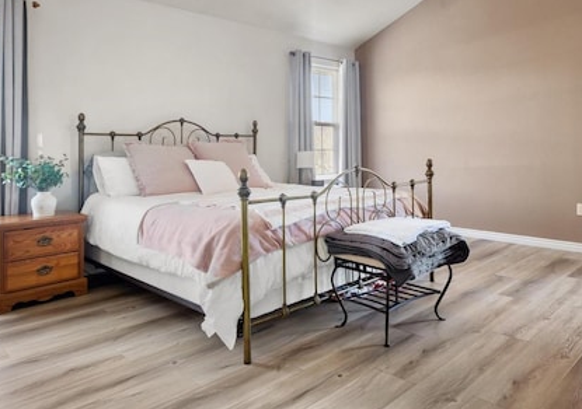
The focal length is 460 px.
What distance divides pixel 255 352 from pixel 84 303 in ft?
4.86

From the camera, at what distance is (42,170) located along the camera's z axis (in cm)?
319

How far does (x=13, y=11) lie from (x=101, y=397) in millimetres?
2812

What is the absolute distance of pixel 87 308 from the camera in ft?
10.2

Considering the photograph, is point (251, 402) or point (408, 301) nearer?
point (251, 402)

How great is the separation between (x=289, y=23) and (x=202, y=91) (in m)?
1.36

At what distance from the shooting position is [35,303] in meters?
3.17

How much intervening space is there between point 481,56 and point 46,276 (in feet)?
15.5

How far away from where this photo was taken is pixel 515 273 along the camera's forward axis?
12.7ft

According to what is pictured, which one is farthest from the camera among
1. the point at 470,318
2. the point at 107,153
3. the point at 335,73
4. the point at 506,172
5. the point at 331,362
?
the point at 335,73

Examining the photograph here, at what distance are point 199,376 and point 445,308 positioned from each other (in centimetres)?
169

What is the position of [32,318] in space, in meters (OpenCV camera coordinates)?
(-1.64, 0.72, 2.92)

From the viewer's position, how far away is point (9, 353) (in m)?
2.42

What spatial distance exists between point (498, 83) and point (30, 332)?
4.84m

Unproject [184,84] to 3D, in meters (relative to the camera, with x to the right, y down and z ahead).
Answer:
(-1.03, -1.16, 4.38)

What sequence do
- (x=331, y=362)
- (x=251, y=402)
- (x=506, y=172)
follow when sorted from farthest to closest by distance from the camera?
(x=506, y=172) > (x=331, y=362) > (x=251, y=402)

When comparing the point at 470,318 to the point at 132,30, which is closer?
the point at 470,318

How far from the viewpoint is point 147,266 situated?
9.51ft

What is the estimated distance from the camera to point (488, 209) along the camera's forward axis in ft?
17.0

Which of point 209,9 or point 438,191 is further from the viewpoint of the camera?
point 438,191

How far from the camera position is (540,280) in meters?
3.66

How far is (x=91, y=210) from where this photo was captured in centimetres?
350

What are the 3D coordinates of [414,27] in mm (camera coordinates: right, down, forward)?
(1499, -2161, 5578)
